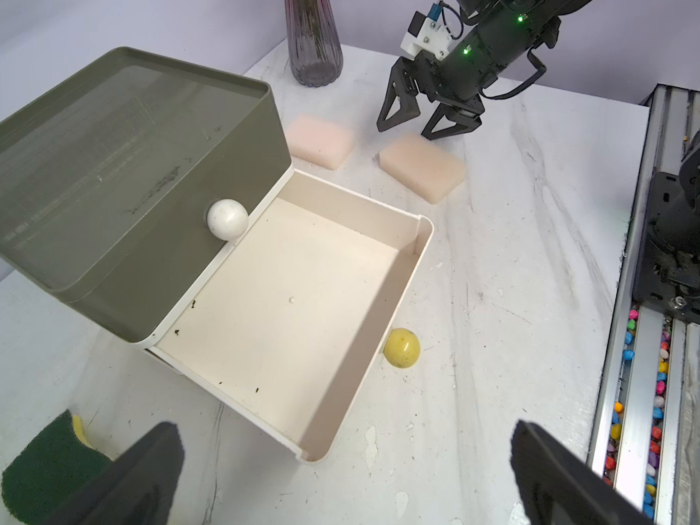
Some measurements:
(1) Report the distance the white ball knob lies ahead of the fingertips along the gripper's heading.
Solution: Approx. 16.6 centimetres.
(2) How far ahead of your fingertips is the green sponge, counting only the way the gripper faces?
Solution: Approx. 13.7 centimetres.
(3) Lateral offset direction of the green sponge relative to the TCP: left or right?
Solution: Left.
(4) For the white ball knob, what's the left/right correction for the gripper?
Solution: 8.7 centimetres left.
